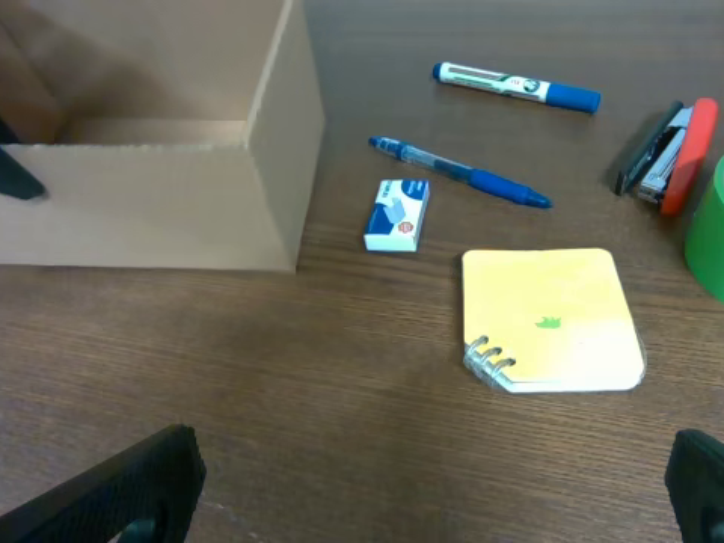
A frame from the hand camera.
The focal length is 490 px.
Along the approach axis only, how far from the fingertips to the yellow notepad? -> ~14.4cm
Along the approach axis only, how far from the fingertips to the small white-blue eraser box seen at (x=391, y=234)? -> ~19.6cm
Along the approach axis only, how far from the fingertips to the blue pen seen at (x=481, y=180)? -> ~24.2cm
Is the arm lined up on the small white-blue eraser box, give or take 2cm? -> No
Is the gripper's aim off the blue pen seen at (x=481, y=180) by no more than 4cm? -> Yes
How far across, left or right, is the yellow notepad from the jaws? -> 5.4cm to the right
